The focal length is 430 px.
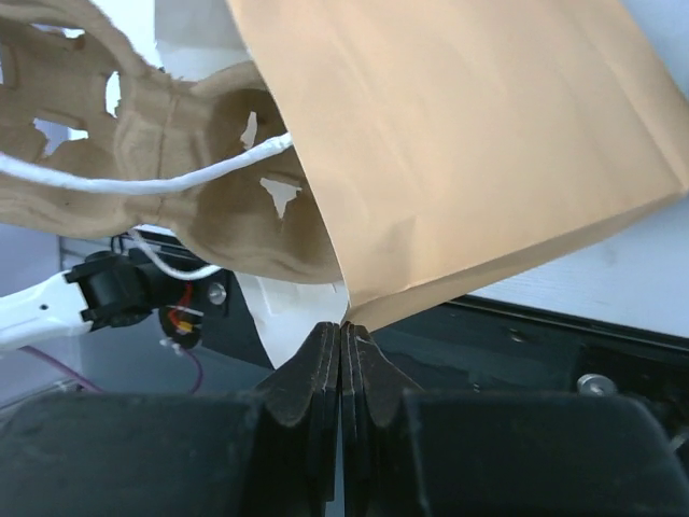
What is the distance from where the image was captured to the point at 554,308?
1.244 feet

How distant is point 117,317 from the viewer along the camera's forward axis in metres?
0.486

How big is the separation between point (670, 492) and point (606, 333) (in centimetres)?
39.6

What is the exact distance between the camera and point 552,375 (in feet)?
1.269

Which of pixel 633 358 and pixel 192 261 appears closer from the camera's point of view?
pixel 633 358

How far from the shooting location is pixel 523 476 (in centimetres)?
2.8

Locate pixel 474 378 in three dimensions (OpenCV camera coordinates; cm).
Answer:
(13.2, 12.2, 42.3)

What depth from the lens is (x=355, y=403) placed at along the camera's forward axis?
3.13 inches

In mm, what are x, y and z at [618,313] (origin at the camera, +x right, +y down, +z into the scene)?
(235, 48, 356)

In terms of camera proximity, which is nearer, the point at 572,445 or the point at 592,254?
the point at 572,445

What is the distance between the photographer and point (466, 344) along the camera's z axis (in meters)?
0.422

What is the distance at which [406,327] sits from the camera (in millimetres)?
449

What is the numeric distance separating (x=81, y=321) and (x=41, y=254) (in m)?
0.362

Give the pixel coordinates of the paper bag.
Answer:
[463,141]

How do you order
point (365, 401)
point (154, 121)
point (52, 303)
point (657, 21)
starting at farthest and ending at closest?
point (52, 303), point (657, 21), point (154, 121), point (365, 401)

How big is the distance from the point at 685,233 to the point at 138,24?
2.204 feet

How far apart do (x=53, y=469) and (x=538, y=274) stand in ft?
1.325

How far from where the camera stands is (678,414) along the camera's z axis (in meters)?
0.315
